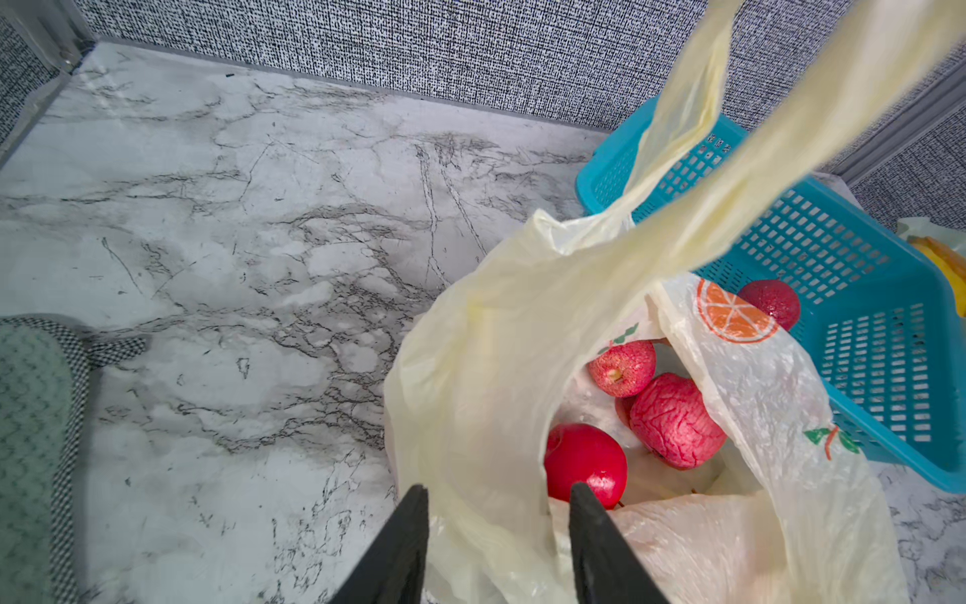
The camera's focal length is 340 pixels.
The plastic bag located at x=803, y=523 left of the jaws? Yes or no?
no
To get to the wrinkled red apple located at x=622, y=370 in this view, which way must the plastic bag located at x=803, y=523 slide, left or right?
left
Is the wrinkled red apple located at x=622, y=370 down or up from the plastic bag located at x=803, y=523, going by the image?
up
